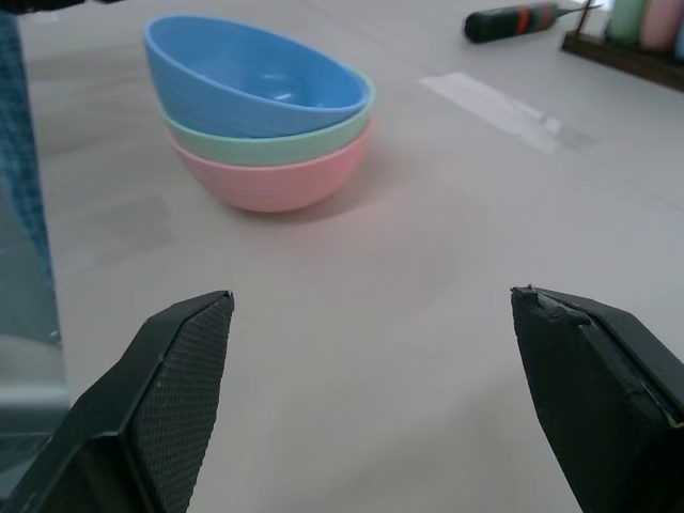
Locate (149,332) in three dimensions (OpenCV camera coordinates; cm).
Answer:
(-3.2, 1.3, 7.3)

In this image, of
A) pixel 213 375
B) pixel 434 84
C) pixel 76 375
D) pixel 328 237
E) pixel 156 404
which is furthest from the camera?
pixel 434 84

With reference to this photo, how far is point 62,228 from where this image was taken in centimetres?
28.3

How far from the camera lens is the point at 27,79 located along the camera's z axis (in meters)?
0.444

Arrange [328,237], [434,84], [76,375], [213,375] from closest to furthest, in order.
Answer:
[213,375]
[76,375]
[328,237]
[434,84]

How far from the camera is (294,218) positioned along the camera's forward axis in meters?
0.286

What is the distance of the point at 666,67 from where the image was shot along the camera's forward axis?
1.536 ft

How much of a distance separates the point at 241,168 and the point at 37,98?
31.4cm

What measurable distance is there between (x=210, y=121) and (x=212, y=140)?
0.011 meters

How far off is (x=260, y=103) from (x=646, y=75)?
489mm

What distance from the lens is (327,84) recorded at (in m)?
0.308

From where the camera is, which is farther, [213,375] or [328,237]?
[328,237]

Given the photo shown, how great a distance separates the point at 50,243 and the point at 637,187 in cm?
42.4

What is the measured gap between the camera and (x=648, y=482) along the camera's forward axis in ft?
0.193

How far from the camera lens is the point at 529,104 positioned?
42.7 cm

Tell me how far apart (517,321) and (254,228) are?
8.21 inches

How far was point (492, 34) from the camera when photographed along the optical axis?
1.762ft

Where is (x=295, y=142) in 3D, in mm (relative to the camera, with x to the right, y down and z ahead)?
(-22, -63, 233)

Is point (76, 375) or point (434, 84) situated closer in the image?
point (76, 375)

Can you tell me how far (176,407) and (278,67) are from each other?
299 millimetres

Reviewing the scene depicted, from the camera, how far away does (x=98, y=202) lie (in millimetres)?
302

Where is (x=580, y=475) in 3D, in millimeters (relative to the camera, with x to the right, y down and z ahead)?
(42, 37, 71)

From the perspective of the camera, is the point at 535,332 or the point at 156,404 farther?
the point at 535,332
